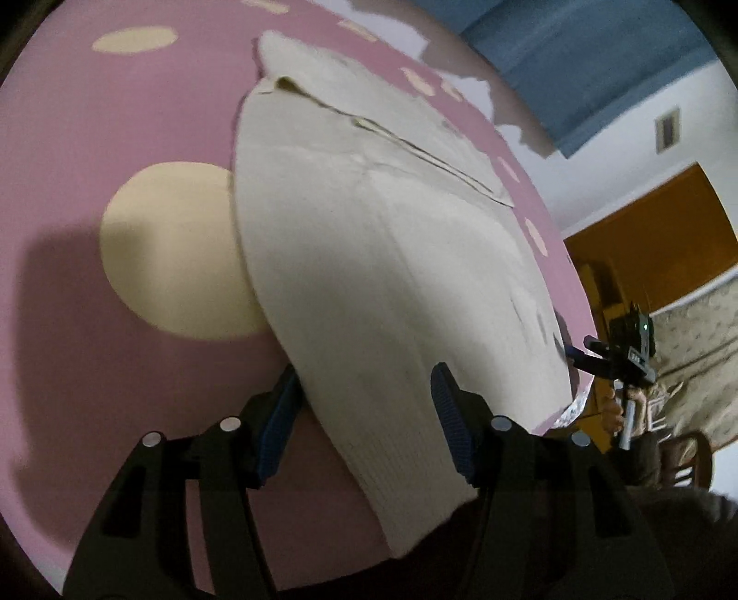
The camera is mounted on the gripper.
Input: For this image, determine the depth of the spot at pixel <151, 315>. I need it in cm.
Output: 9.7
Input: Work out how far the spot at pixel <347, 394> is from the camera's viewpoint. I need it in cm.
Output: 13.5
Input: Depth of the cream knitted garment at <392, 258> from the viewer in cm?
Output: 18.7
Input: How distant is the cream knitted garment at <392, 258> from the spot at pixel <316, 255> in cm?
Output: 5.6
